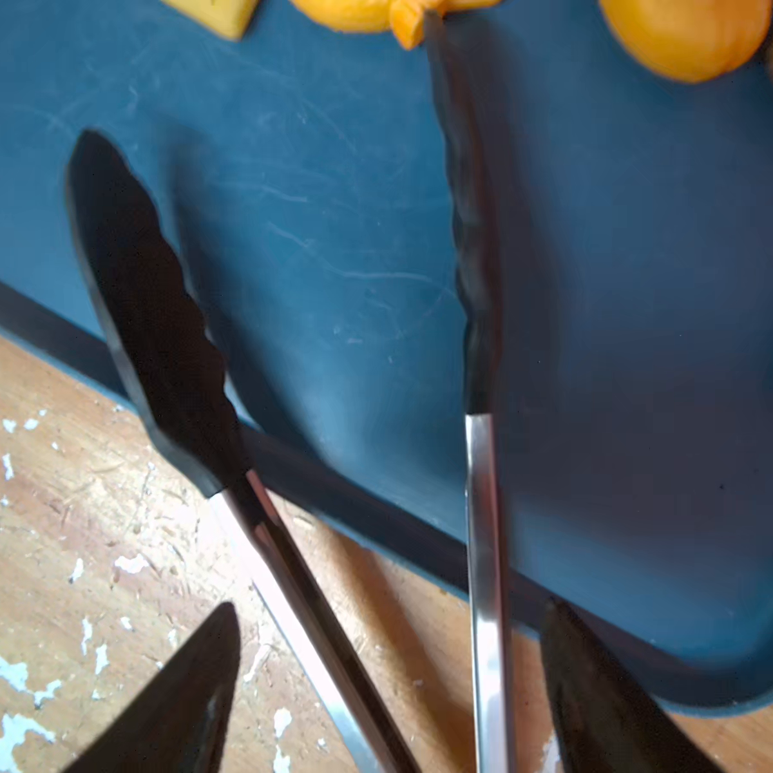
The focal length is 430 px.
To reach the blue tray located at (696, 213), the hand has to go right.
Along the gripper's pointing direction, the blue tray located at (696, 213) lies ahead of the fingertips by 7.2 cm.
